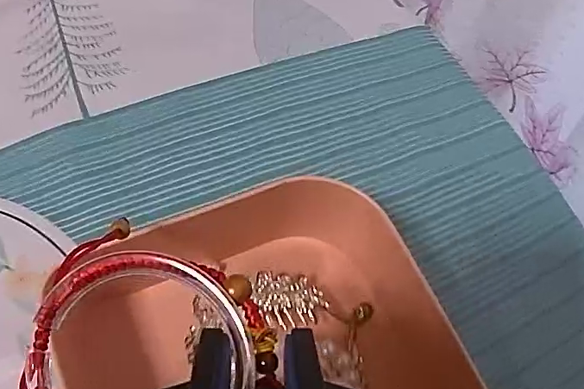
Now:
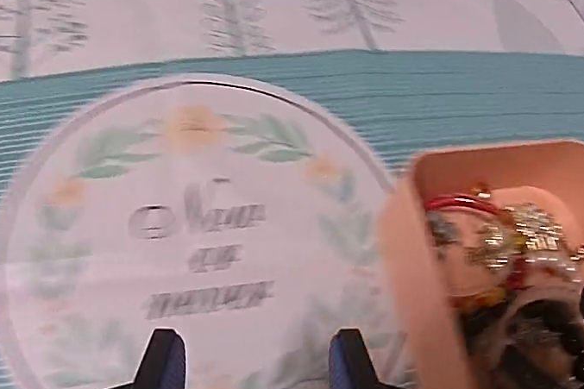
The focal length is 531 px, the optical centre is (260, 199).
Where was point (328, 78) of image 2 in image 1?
[36, 168]
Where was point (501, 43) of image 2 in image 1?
[257, 56]
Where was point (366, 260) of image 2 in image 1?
hidden
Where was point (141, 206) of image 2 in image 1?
out of view
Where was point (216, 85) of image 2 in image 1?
out of view
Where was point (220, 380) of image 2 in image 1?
out of view
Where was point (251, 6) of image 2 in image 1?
out of view
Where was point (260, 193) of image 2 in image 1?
out of view
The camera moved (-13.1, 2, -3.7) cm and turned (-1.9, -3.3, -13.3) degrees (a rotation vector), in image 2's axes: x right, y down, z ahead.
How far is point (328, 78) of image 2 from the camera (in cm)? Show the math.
Match in image 1: (36, 168)
Lens distortion: too large to triangulate
Estimated depth: about 29.2 cm
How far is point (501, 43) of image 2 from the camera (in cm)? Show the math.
Match in image 1: (257, 56)
Lens distortion: too large to triangulate
Estimated depth: about 32.8 cm
